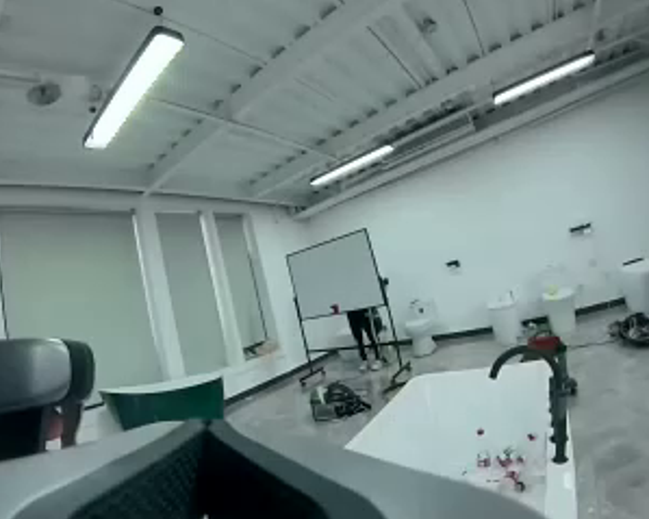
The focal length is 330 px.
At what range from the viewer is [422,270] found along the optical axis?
215.40 inches

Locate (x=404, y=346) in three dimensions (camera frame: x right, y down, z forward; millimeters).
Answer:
(1333, 1384, 5439)

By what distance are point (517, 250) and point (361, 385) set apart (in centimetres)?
292.4

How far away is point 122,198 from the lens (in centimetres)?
339.6

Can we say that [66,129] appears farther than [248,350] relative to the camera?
No

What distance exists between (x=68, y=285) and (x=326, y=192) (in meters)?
4.505

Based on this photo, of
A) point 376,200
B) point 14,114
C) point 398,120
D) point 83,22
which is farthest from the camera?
point 376,200

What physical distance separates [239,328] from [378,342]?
6.563ft

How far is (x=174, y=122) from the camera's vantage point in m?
2.753

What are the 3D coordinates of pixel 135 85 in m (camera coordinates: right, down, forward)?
(-1.097, -1.105, 1.654)

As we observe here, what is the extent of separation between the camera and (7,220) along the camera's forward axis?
2.284 m

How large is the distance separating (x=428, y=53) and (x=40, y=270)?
444.8 cm

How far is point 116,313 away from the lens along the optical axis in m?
3.132

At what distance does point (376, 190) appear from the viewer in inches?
227.38

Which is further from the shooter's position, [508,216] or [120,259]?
[508,216]

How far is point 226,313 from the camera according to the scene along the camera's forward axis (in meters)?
4.407

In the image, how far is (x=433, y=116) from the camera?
441.4cm

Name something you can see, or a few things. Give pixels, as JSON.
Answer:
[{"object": "faucet", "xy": [535, 352]}]
